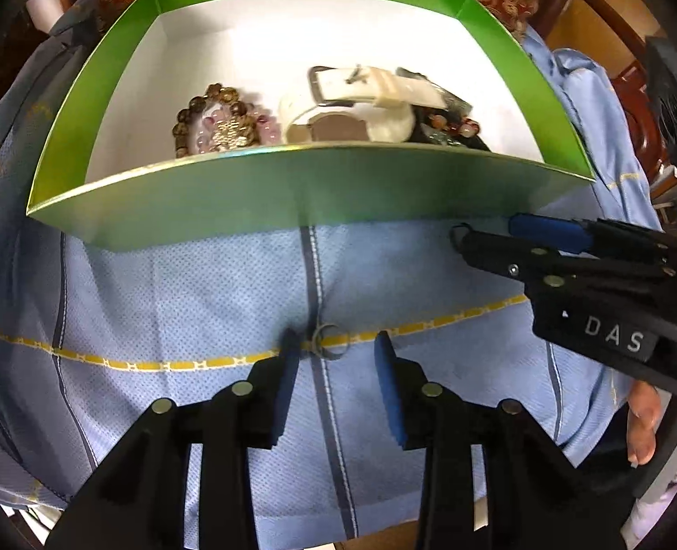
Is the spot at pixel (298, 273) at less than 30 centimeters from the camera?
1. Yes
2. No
1
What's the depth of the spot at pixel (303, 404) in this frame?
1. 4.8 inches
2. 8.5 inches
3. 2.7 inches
1
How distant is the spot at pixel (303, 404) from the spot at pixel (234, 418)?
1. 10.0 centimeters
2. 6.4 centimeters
2
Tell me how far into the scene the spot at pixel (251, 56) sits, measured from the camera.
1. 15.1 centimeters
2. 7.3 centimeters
1
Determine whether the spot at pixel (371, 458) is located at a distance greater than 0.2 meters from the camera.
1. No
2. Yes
1
